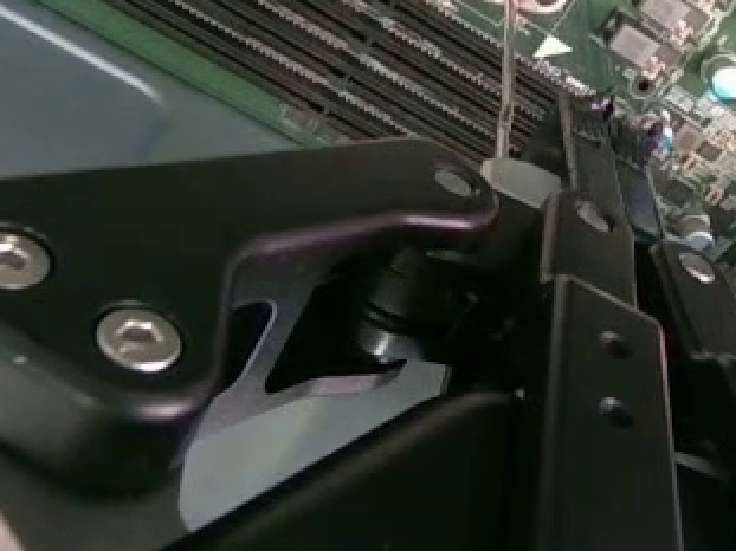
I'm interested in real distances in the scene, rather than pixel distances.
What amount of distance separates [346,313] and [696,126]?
13.5cm

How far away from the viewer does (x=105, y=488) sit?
0.076m

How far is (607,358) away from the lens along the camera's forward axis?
0.297 ft

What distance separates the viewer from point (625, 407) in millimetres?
85

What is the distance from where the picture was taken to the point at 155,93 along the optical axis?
0.702 feet

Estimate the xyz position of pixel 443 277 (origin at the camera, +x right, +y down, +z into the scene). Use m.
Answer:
(0.009, 0.000, 0.112)

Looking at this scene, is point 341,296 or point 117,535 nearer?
point 117,535

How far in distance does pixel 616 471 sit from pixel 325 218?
4.0cm

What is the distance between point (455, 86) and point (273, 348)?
125 millimetres

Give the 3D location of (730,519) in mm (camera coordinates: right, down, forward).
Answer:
(34, 23, 86)

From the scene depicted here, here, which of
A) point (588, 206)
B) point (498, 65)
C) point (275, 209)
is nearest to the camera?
point (275, 209)

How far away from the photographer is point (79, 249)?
82mm

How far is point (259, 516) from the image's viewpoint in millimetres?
73

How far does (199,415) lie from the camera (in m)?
0.076

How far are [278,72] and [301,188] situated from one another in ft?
0.395

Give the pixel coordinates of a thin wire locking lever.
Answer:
(509,76)

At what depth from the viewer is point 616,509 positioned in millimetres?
73

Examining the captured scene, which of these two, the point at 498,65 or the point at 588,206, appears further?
the point at 498,65
